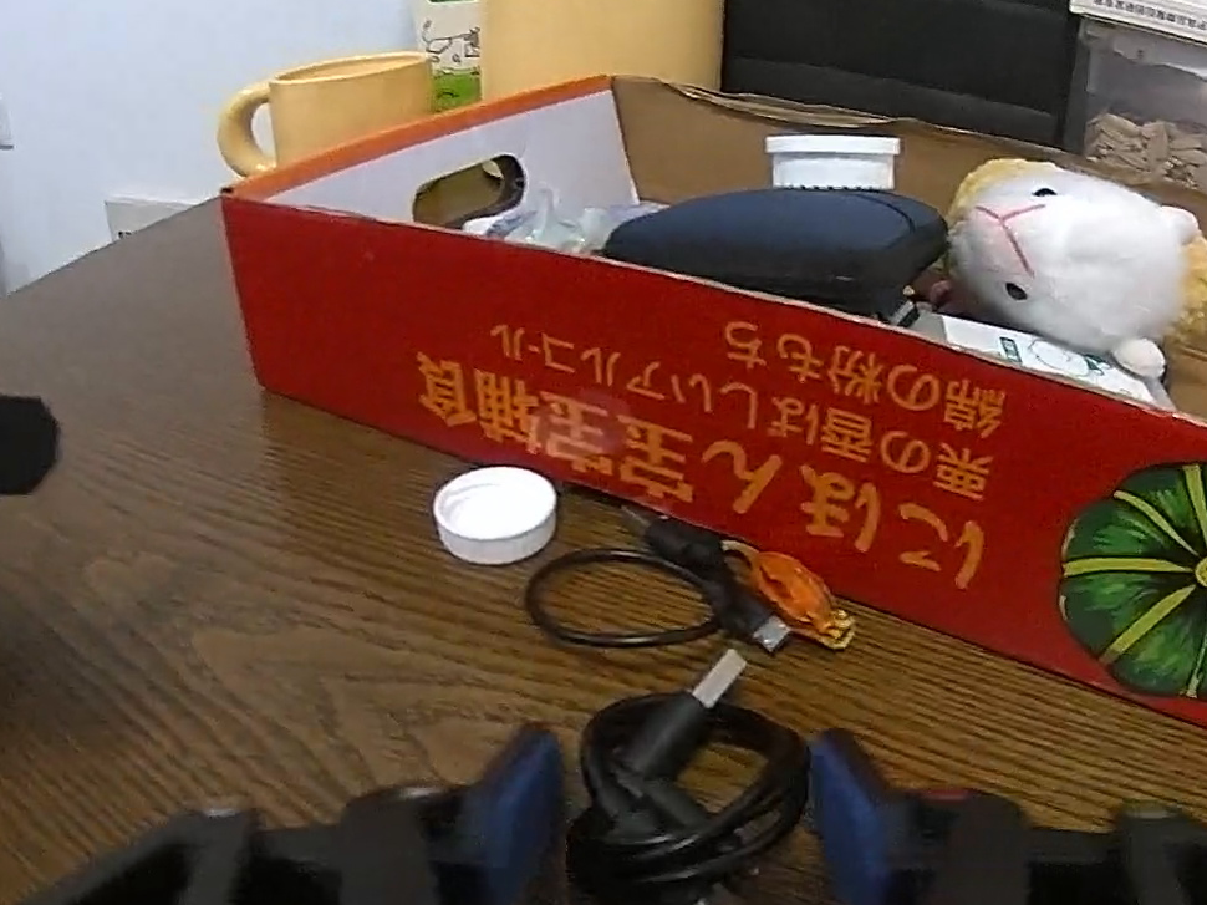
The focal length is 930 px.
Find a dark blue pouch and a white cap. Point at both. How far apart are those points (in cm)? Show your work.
Dark blue pouch: pixel (773, 230), depth ~ 20.7 cm
White cap: pixel (495, 514), depth ~ 22.4 cm
Difference in the image plane ~ 9.4 cm
Depth difference = 22.4 - 20.7 = 1.7 cm
Distance = sqrt(difference in the image plane**2 + depth difference**2) = sqrt(9.4**2 + 1.7**2) = 9.6 cm
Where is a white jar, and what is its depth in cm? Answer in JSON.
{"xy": [831, 159], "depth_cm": 25.7}
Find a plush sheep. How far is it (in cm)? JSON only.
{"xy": [1071, 243], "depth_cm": 21.2}
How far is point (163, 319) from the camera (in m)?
0.352
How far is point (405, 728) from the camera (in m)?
0.179
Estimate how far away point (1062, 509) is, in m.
0.171
